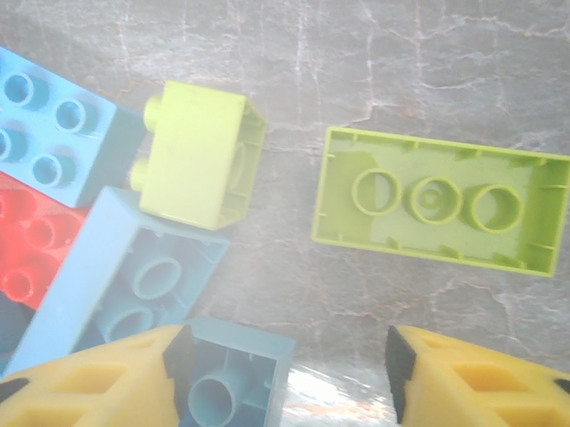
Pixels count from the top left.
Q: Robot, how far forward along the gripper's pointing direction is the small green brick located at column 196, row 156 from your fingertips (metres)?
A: 0.008
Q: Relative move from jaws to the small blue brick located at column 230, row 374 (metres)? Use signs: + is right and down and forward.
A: (-0.017, +0.011, -0.001)
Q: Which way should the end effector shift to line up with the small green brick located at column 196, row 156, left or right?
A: left
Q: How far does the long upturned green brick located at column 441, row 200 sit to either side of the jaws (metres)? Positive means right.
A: +0.042
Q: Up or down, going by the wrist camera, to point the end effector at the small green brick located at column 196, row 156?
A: up
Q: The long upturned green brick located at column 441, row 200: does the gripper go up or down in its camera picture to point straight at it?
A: up
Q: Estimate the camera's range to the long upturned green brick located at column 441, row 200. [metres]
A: 0.097
